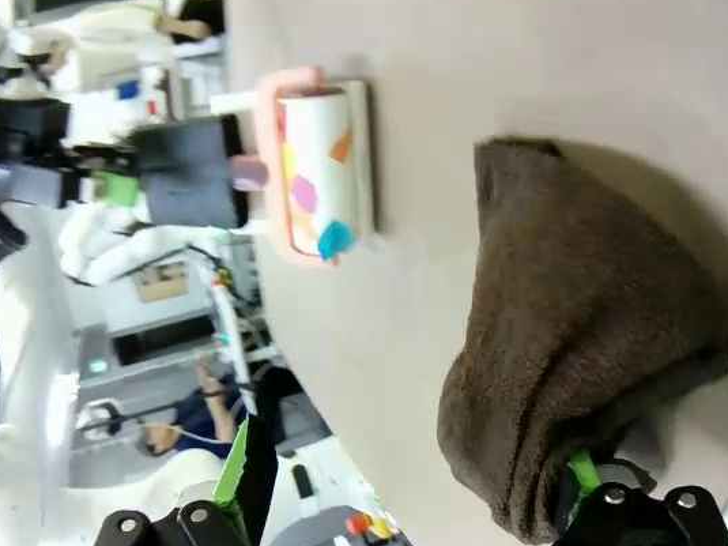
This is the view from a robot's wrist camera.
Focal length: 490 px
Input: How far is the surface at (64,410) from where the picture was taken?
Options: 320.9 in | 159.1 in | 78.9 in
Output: 159.1 in
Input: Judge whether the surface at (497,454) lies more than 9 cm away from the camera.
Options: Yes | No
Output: Yes
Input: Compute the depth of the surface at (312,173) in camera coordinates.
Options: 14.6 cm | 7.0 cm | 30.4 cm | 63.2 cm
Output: 30.4 cm
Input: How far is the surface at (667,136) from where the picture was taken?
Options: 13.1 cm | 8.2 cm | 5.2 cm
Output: 13.1 cm
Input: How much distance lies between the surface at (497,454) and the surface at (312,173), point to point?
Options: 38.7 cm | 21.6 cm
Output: 21.6 cm
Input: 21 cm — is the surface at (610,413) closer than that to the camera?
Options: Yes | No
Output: Yes
